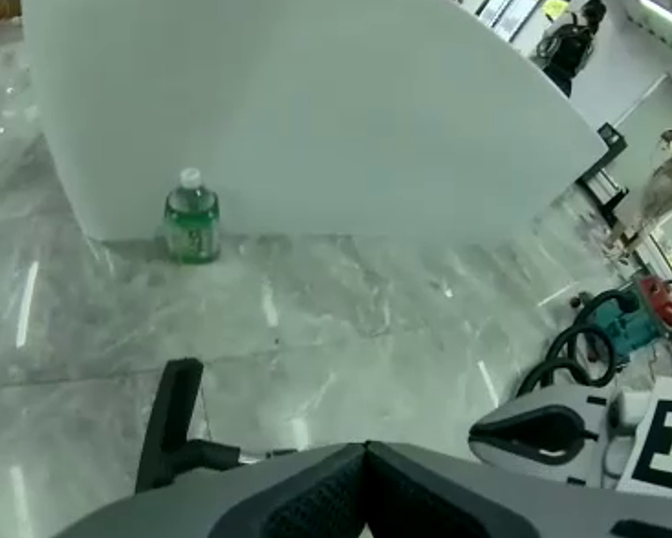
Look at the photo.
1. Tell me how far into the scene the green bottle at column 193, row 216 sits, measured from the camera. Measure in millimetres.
462
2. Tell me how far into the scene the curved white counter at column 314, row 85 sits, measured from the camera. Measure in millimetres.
431
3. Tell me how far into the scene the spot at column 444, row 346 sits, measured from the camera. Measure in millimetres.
649
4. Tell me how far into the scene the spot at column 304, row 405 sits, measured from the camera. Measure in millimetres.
461
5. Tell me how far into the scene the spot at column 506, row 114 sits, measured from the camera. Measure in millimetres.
547
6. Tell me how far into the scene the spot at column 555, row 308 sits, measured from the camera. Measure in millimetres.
994
